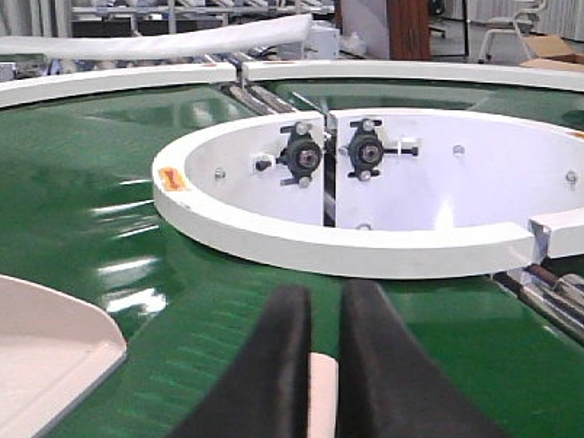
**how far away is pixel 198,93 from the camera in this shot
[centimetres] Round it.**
151

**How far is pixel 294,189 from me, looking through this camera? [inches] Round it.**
46

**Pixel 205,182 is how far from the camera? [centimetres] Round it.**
100

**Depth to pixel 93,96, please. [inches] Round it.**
58

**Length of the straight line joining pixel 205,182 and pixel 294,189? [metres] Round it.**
0.20

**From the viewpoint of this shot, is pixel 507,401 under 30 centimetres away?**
no

